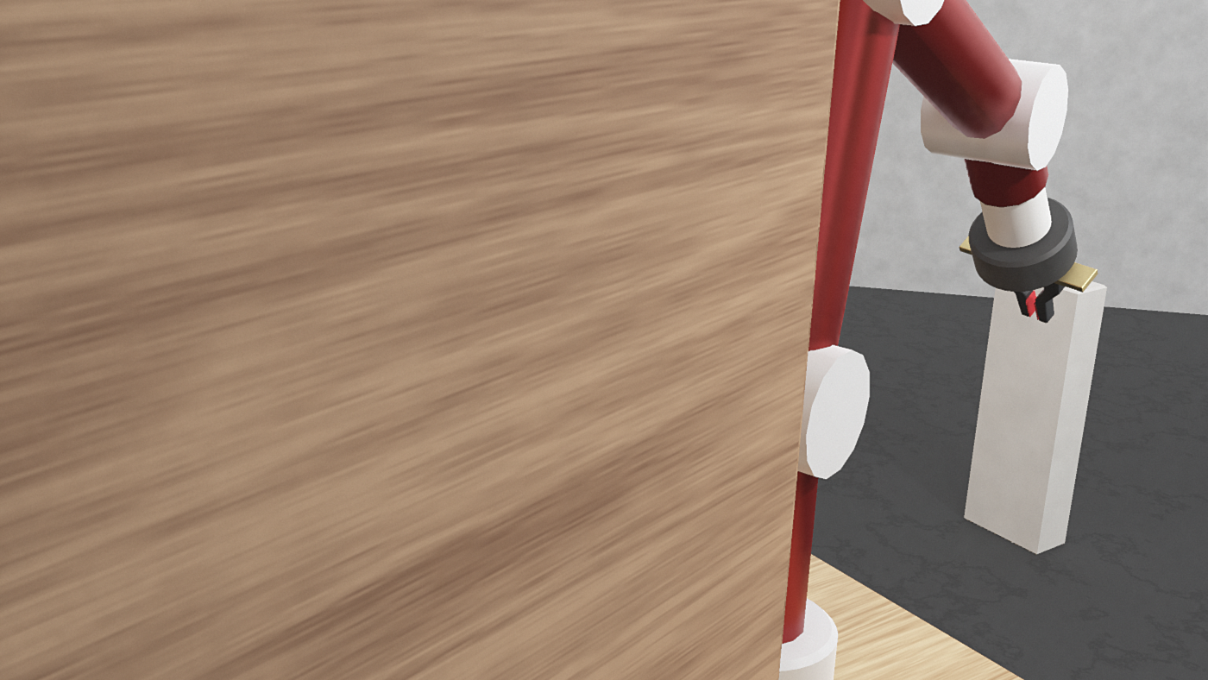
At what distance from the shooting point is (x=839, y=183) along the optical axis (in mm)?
726

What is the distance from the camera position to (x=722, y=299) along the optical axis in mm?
536

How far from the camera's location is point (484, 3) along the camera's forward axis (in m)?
0.394

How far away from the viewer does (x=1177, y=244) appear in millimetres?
3659

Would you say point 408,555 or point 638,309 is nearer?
point 408,555

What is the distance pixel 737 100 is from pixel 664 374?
0.352ft

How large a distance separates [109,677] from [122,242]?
11.3 cm

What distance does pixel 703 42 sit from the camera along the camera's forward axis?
48.5 cm

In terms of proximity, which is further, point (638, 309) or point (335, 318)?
point (638, 309)

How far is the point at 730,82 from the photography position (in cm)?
50.4

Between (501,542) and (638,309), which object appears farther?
(638,309)

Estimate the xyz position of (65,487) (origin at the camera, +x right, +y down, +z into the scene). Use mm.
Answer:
(-128, 35, 322)

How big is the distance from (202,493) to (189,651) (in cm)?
4.5

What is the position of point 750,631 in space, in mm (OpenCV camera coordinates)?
(68, 134, 624)

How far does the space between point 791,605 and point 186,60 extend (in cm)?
56.0

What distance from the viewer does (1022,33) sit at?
11.651 ft

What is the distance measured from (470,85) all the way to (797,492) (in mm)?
428

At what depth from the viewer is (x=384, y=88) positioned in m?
0.371

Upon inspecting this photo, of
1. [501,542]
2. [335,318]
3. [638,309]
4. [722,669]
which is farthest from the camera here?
[722,669]

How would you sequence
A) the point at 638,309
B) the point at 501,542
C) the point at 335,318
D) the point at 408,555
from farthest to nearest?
the point at 638,309 → the point at 501,542 → the point at 408,555 → the point at 335,318

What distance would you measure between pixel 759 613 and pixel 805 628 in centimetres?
19.9

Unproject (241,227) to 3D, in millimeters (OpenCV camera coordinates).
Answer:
(-93, -29, 345)

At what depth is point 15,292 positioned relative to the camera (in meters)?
0.301
